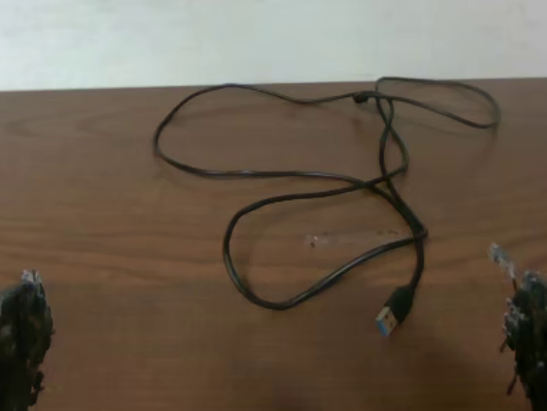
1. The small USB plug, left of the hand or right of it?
Right.
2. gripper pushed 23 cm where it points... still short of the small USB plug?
No.
